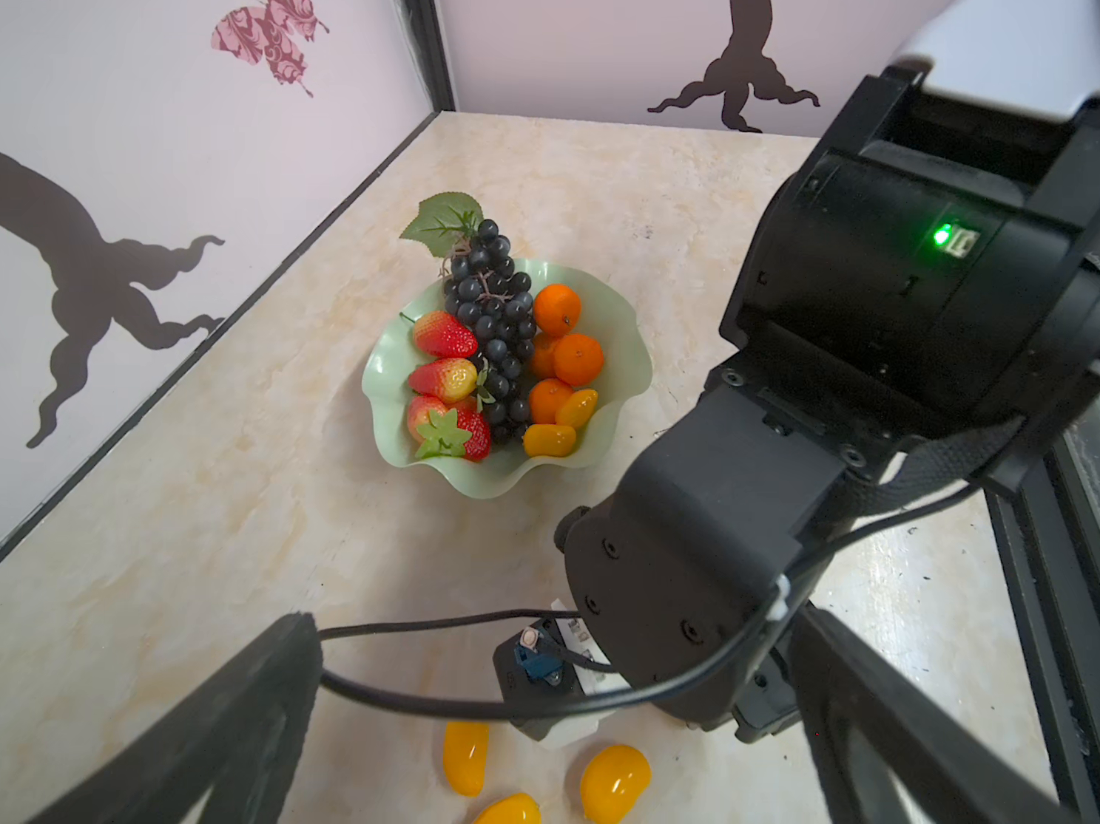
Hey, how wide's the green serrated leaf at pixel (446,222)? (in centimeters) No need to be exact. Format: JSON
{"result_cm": 5}
